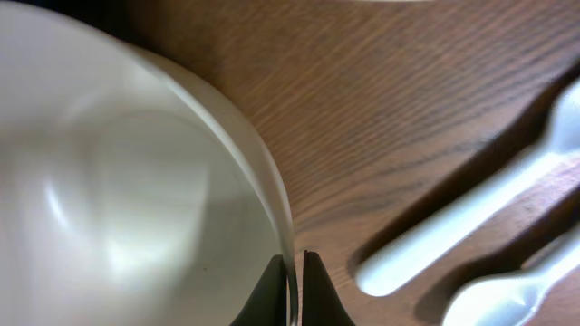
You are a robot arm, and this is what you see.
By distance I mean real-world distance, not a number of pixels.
[request] What distance separates the spot at pixel (517, 157) from the spot at pixel (281, 275)?
[reply] 11.3 centimetres
[request] Is the spot at pixel (20, 305) at a shallower depth than the spot at pixel (80, 258)? (yes/no)
[reply] yes
[request] I need to know which is nearer the camera, the spot at pixel (281, 275) or the spot at pixel (351, 275).
[reply] the spot at pixel (281, 275)
[request] What depth does the camera see the spot at pixel (391, 205) at?
[reply] 14.0 centimetres
[request] Depth reading at the spot at pixel (526, 39)?
[reply] 11.0 centimetres
